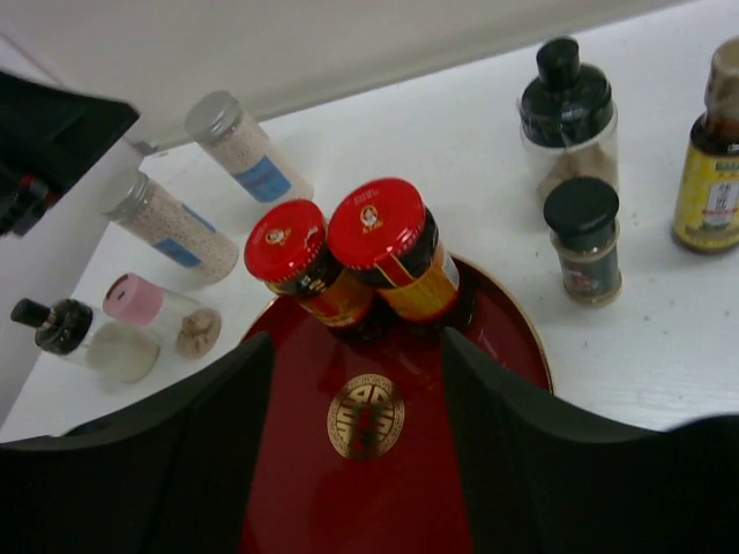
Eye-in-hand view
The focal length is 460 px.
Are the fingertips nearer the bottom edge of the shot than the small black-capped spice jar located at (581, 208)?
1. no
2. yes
2
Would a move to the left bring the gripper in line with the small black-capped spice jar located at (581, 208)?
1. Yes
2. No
2
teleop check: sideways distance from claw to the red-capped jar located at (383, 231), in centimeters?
1.3 centimeters right.
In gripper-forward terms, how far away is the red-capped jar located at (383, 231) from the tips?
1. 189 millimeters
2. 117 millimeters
2
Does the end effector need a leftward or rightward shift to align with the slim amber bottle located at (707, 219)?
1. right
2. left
1
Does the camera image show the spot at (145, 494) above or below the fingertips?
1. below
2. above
1
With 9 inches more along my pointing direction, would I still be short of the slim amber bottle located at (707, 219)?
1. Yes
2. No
2
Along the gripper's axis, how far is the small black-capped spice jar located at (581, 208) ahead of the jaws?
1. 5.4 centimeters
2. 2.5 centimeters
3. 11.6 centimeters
3
